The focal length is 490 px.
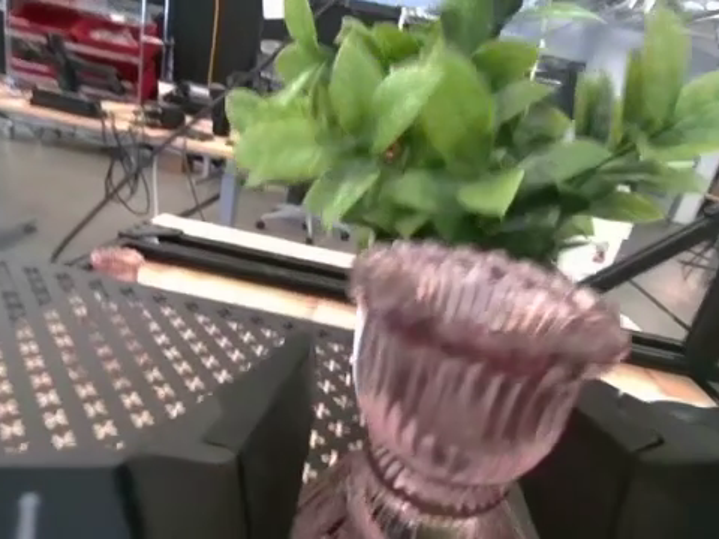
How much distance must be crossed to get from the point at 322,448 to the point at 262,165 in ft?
0.330

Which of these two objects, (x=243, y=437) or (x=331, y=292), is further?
(x=331, y=292)

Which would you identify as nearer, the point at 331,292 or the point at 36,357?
the point at 36,357

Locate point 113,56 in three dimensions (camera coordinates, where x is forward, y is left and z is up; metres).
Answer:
(4.259, 2.171, 1.880)

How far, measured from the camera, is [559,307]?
0.065m

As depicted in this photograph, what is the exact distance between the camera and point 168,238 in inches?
25.53

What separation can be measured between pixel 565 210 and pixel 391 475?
82 millimetres

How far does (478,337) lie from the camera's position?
0.198 feet

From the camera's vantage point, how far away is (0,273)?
22.7 centimetres

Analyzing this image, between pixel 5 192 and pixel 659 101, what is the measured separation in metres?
3.771

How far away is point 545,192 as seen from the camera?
116mm

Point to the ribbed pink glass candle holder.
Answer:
(472, 381)

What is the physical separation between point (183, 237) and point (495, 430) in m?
0.653

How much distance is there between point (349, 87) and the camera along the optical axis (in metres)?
0.111

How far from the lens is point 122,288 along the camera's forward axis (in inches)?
9.32

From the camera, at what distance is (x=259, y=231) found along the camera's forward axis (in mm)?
3423

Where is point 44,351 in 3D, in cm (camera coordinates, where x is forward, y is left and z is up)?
(17.9, 11.8, -3.0)

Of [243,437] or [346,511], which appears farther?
[346,511]
